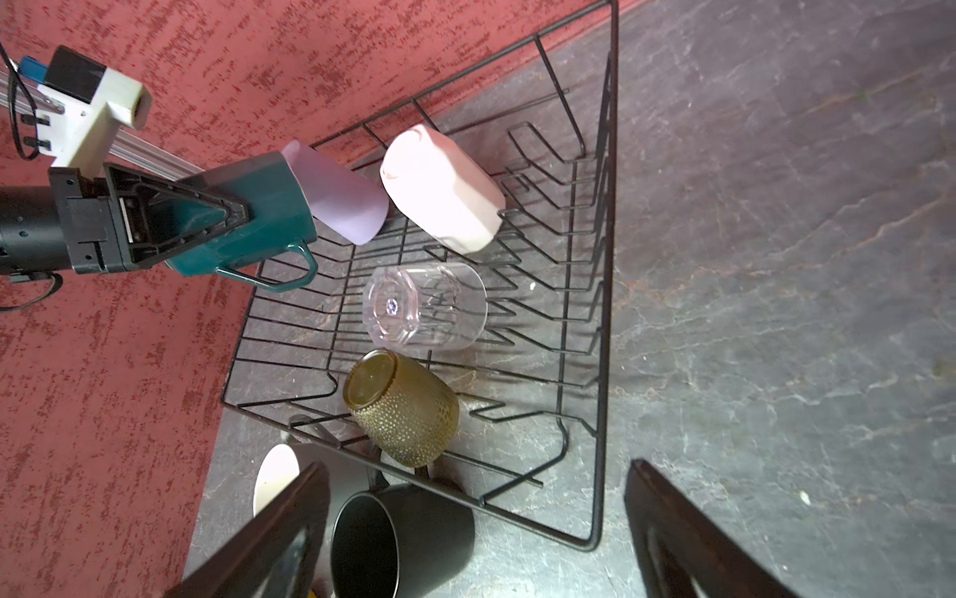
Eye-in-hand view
**Question:** With two side-by-side cameras at this spot, which would have the smaller pixel offset between views: the black cup at (403, 536) or the lavender tumbler at (346, 200)?
**Answer:** The lavender tumbler

**Question:** Answer false or true: in the wrist camera view, the gripper is to the left of the black cup at (403, 536).
**Answer:** False

**Question:** If you kept only the pixel columns with index above width / 2, would the dark teal cup at (277, 231) still be visible?
**Answer:** No

